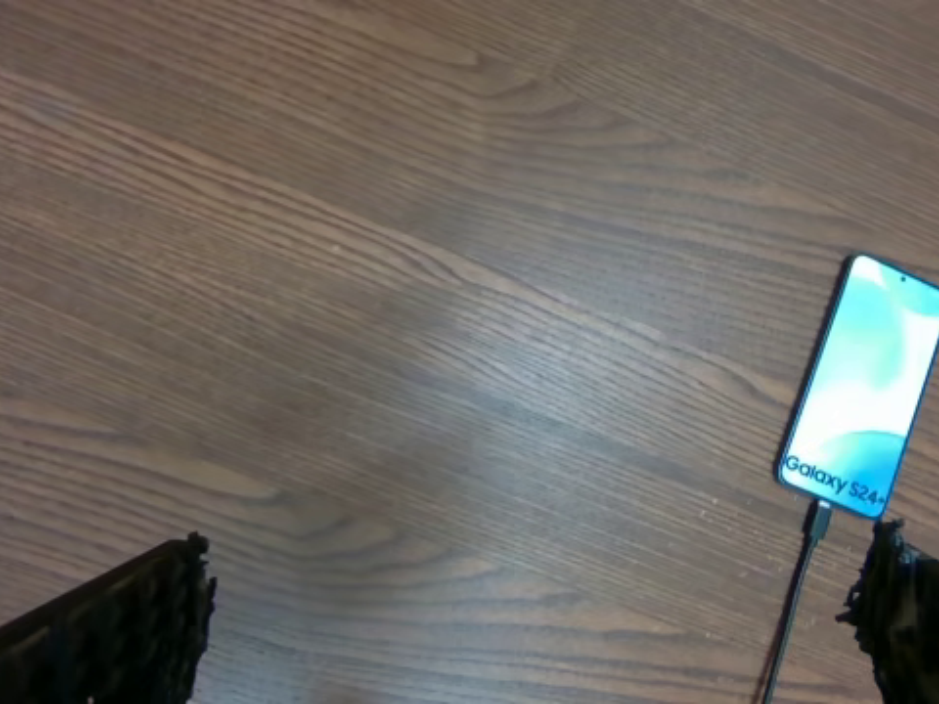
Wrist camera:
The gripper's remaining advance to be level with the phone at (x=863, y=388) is 278 millimeters.
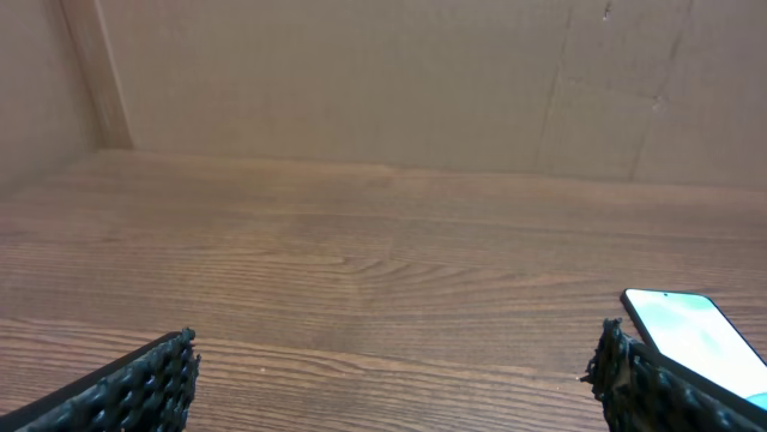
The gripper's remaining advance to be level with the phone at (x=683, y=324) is 179 millimeters.
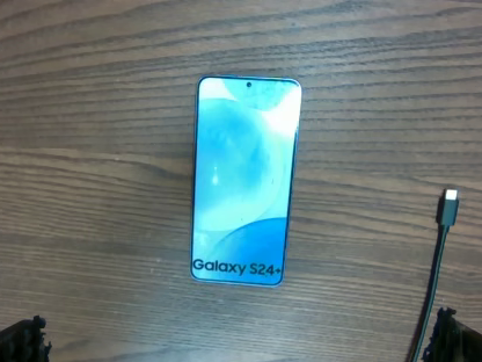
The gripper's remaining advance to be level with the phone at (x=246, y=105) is 206 millimeters.
